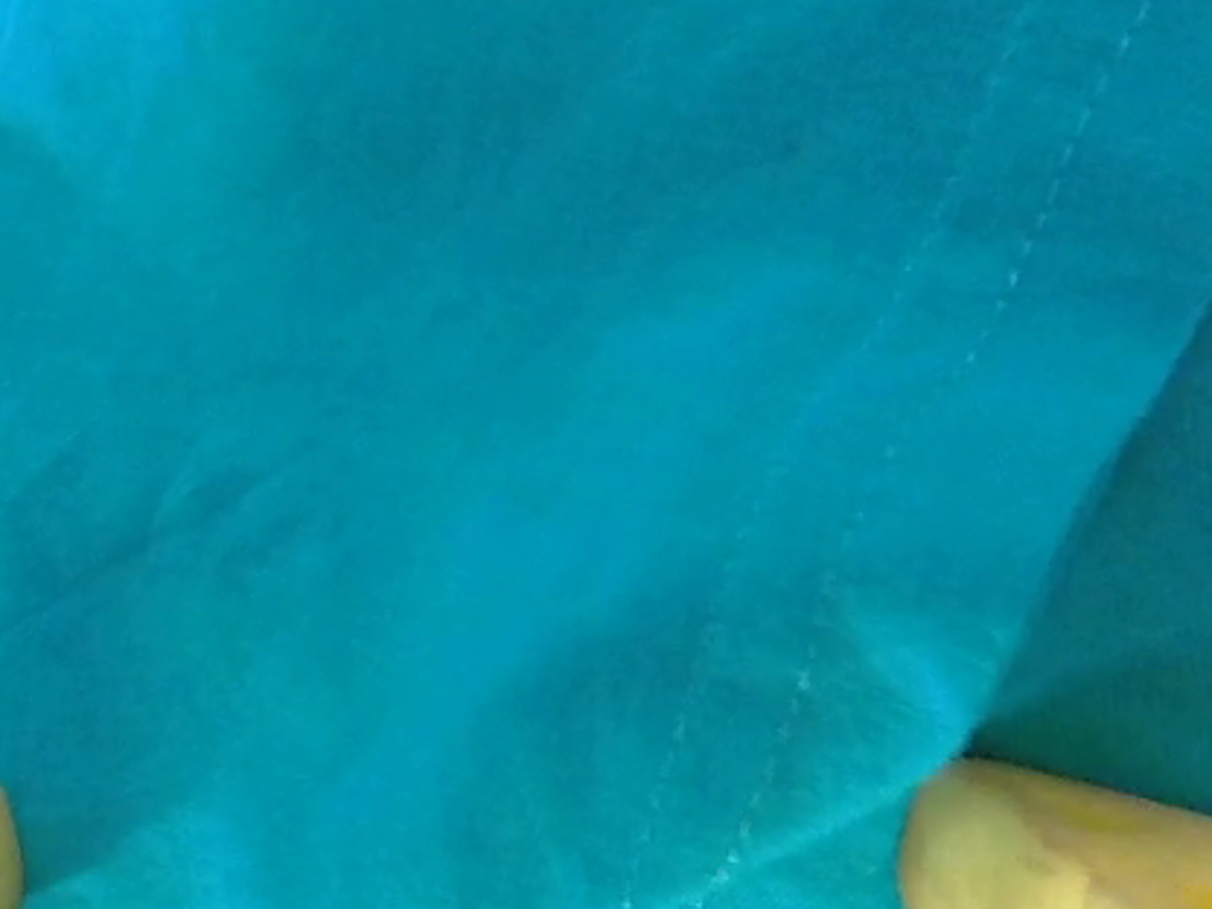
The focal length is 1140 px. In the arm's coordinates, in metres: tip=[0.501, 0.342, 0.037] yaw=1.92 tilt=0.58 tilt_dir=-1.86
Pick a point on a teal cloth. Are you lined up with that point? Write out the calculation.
Teal cloth: pixel (426, 298)
Going straight down, the gripper lands at: (466, 825)
Error right in the image ≈ -0.006 m
Error up in the image ≈ 0.043 m
Image right, in the arm's axes = (cos(yaw), sin(yaw)) = (cos(1.92), sin(1.92)) = (-0.342, 0.940)
Image up, in the arm's axes = (-sin(yaw), cos(yaw)) = (-0.940, -0.342)
Move = error right × image right + error up × image up = -0.006 × (-0.342, 0.940) + 0.043 × (-0.940, -0.342) = (-0.038, -0.020) m
Goal = tip + move = (0.501, 0.342) + (-0.038, -0.020) = (0.463, 0.322) m
Distance to move = √((-0.038)² + (-0.020)²) = 0.043 m
Lined up (within 0.02 m)? 0.043 ≥ 0.02, so no
